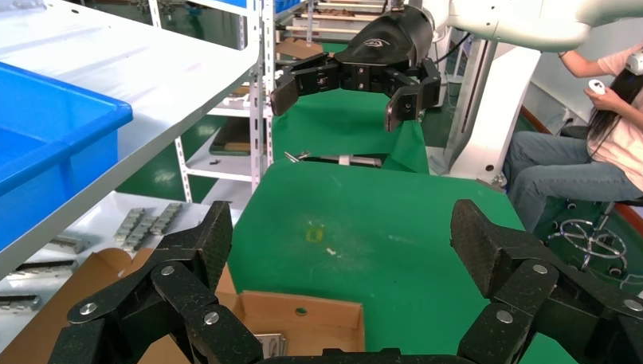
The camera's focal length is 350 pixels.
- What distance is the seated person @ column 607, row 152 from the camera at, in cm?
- 151.7 cm
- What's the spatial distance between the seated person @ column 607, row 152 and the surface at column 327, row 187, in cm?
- 142.1 cm
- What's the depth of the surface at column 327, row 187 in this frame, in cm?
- 82.6 cm
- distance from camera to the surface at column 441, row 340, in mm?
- 509 mm
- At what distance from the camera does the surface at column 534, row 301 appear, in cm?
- 9.3 cm
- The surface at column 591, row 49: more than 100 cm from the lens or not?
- Yes
